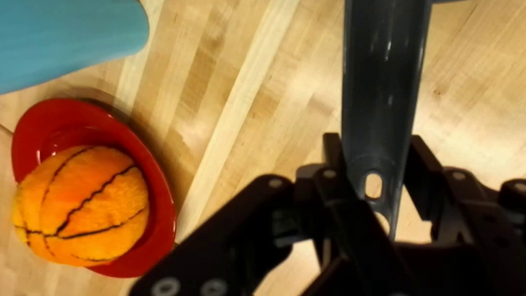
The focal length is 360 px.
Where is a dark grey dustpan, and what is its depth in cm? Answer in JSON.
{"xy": [385, 65], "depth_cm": 15.9}
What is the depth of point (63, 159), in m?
0.40
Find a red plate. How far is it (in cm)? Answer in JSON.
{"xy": [164, 217], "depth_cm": 44.7}
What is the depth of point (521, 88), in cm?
30.1
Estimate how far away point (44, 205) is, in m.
0.37
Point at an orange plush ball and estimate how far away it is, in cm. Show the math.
Position in the image: (86, 208)
Edges: (71, 266), (91, 145)
Size in pixels = sqrt((91 - 71)**2 + (266 - 145)**2) = 123 px
Physical size ~ 13.2 cm
Depth = focal length * physical size / size in pixels = 360 * 13.2 / 123 = 38.6 cm
